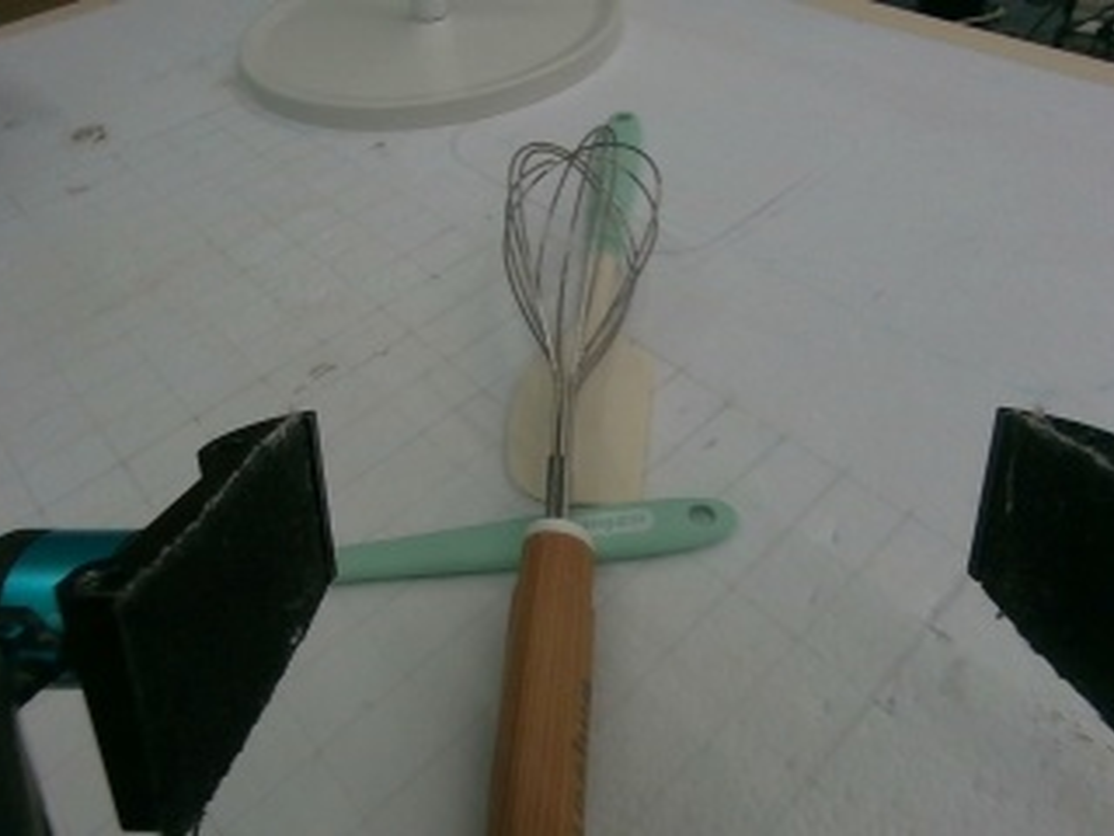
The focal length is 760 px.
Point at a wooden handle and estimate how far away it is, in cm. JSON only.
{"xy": [537, 792], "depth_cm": 13.5}
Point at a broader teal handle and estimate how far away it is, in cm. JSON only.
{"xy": [666, 527], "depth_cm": 18.8}
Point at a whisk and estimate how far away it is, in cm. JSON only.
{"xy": [583, 189], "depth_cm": 30.4}
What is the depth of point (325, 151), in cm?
34.2
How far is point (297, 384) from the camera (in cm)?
24.2
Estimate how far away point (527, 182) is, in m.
0.311
